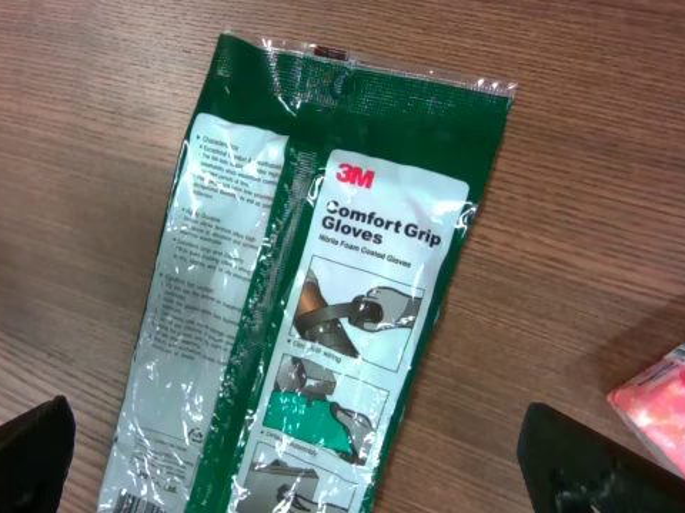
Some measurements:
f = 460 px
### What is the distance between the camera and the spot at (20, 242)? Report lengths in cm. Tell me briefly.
Seen from the camera, the spot at (20, 242) lies at a depth of 25.1 centimeters.

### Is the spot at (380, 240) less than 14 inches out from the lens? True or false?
true

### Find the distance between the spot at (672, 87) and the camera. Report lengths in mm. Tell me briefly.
The camera is separated from the spot at (672, 87) by 191 millimeters.

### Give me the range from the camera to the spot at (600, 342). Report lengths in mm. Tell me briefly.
Seen from the camera, the spot at (600, 342) lies at a depth of 201 millimeters.

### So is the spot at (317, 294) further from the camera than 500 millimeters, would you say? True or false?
false

